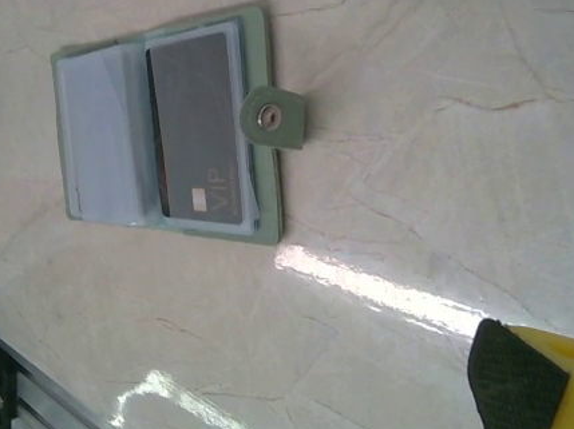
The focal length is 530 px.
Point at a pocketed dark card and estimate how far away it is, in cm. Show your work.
Location: (194, 123)
Opposite edges: (187, 39), (204, 221)
Span in the image = sqrt((204 - 187)^2 + (221 - 39)^2) = 183 px
True span: about 8.6 cm
Distance from the camera = focal length * true span / span in the image = 530 * 8.6 / 183 = 24.9 cm
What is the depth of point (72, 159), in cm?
31.2
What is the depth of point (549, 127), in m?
0.166
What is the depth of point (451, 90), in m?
0.184
